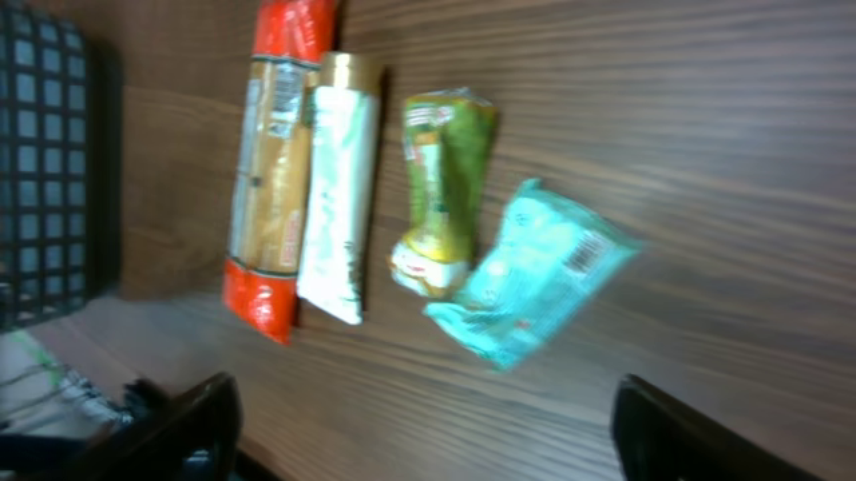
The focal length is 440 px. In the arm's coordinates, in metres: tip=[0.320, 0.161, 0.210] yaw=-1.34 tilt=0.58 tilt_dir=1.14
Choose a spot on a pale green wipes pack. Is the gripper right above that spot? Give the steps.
Pale green wipes pack: pixel (559, 253)
Where the gripper would land: (571, 272)
Error right in the picture ≈ -0.008 m
Error up in the picture ≈ 0.011 m
Picture right, in the arm's axes = (cos(yaw), sin(yaw)) = (cos(-1.34), sin(-1.34)) = (0.229, -0.973)
Picture up, in the arm's axes = (-sin(yaw), cos(yaw)) = (0.973, 0.229)
Move = error right · picture right + error up · picture up = -0.008 · (0.229, -0.973) + 0.011 · (0.973, 0.229) = (0.009, 0.010) m
Goal = tip + move = (0.320, 0.161) + (0.009, 0.010) = (0.329, 0.171) m
Distance to move = √(0.009² + 0.010²) = 0.013 m
Lined up (within 0.02 m)? 0.013 < 0.02, so yes
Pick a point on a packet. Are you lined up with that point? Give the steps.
Packet: pixel (450, 118)
Where the gripper would land: (571, 272)
Error right in the picture ≈ -0.073 m
Error up in the picture ≈ 0.095 m
Picture right, in the arm's axes = (cos(yaw), sin(yaw)) = (cos(-1.34), sin(-1.34)) = (0.229, -0.973)
Picture up, in the arm's axes = (-sin(yaw), cos(yaw)) = (0.973, 0.229)
Move = error right · picture right + error up · picture up = -0.073 · (0.229, -0.973) + 0.095 · (0.973, 0.229) = (0.076, 0.093) m
Goal = tip + move = (0.320, 0.161) + (0.076, 0.093) = (0.396, 0.254) m
Distance to move = √(0.076² + 0.093²) = 0.120 m
Lined up (within 0.02 m)? 0.120 ≥ 0.02, so no
